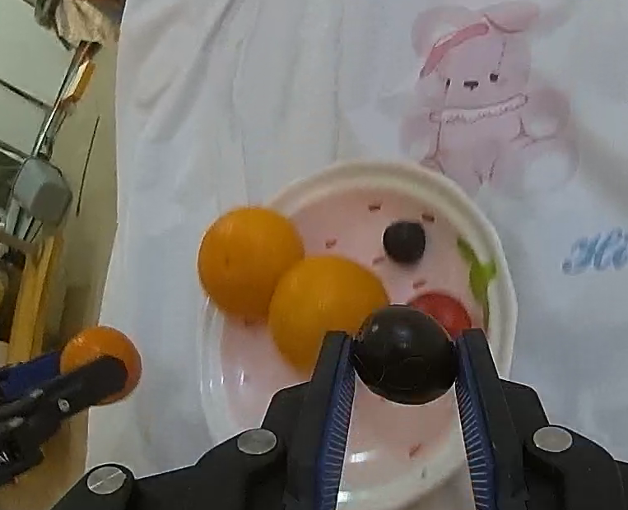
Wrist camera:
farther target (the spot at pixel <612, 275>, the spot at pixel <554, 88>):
The spot at pixel <554, 88>.
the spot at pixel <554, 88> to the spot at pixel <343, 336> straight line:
8.0 inches.
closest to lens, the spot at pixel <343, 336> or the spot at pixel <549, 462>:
The spot at pixel <549, 462>.
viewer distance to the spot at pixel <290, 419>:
3.8 inches.
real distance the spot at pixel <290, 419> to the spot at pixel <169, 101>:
15.2 inches.
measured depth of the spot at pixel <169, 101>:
16.6 inches.
